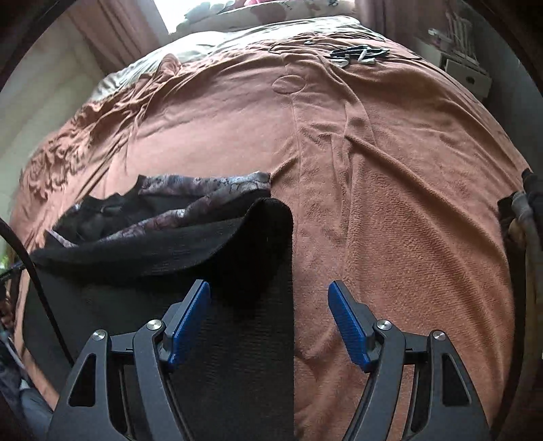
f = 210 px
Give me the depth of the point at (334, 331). about 13.1 cm
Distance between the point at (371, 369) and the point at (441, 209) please about 15.6 cm
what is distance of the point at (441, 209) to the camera about 14.3 cm
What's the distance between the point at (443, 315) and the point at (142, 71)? about 102.4 cm
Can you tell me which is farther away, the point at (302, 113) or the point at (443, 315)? the point at (302, 113)
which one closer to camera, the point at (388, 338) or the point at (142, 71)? the point at (388, 338)
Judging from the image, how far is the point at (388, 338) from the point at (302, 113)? about 26.7 cm
